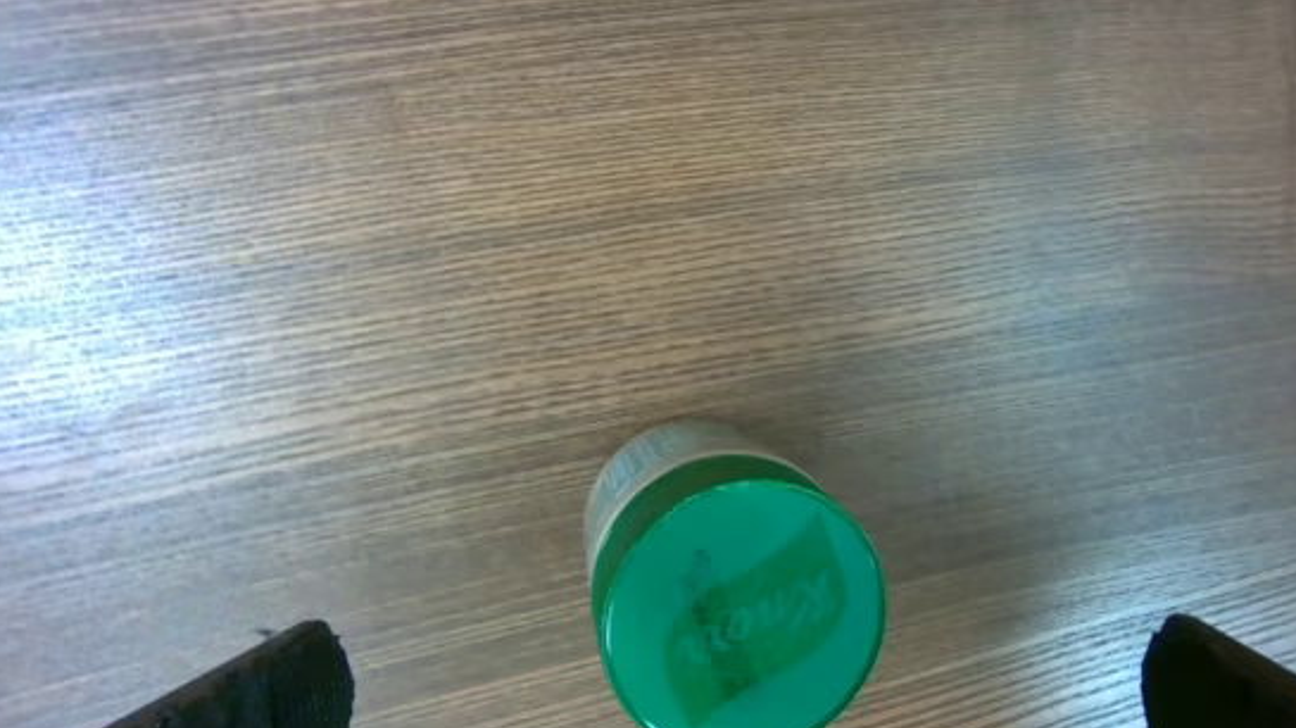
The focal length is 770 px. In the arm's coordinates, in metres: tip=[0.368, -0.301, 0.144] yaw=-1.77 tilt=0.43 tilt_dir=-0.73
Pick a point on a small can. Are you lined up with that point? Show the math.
Small can: at (731, 555)
Spot straight below the gripper: (668, 518)
Error right in the image ≈ 0.014 m
Error up in the image ≈ -0.008 m
Image right, in the arm's axes = (cos(yaw), sin(yaw)) = (cos(-1.77), sin(-1.77)) = (-0.198, -0.980)
Image up, in the arm's axes = (-sin(yaw), cos(yaw)) = (0.980, -0.198)
Move = error right × image right + error up × image up = 0.014 × (-0.198, -0.980) + (-0.008) × (0.980, -0.198) = (-0.011, -0.012) m
New position = tip + move = (0.368, -0.301) + (-0.011, -0.012) = (0.357, -0.313) m
Distance to move = √((-0.011)² + (-0.012)²) = 0.016 m
Lined up (within 0.02 m)? 0.016 < 0.02, so yes
